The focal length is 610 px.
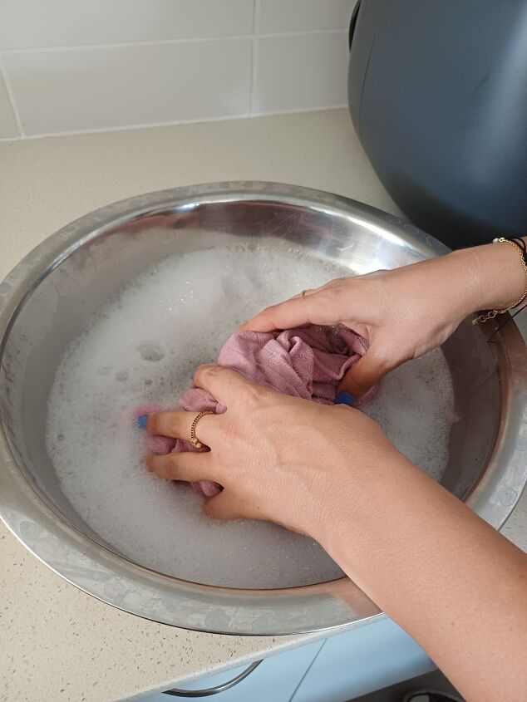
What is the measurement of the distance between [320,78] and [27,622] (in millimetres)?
728

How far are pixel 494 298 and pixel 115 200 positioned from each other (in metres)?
0.43

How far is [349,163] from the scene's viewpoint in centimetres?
79

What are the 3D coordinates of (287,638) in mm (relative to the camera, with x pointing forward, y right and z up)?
(436, 17, -205)

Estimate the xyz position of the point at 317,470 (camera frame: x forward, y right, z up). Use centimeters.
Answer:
(38, 3, -7)

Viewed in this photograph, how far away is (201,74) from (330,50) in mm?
173

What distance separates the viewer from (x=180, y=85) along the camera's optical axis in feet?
2.54

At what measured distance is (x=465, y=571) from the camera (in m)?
0.31

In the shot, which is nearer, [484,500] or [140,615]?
[140,615]

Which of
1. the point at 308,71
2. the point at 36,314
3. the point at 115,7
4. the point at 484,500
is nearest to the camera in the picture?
the point at 484,500

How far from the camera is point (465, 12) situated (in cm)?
49

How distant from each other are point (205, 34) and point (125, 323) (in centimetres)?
37

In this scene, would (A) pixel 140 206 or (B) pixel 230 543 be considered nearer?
(B) pixel 230 543

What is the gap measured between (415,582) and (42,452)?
32 cm

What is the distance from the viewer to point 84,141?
30.5 inches

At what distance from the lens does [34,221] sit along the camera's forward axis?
0.67 m

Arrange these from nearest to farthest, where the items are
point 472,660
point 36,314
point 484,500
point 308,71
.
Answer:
point 472,660 → point 484,500 → point 36,314 → point 308,71

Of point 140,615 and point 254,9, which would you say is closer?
point 140,615

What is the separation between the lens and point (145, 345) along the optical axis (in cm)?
62

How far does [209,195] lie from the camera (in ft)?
2.12

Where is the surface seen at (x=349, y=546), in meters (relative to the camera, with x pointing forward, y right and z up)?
(0.35, 0.05, -0.11)

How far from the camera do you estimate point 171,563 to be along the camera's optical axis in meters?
0.47

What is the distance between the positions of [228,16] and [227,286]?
33 centimetres
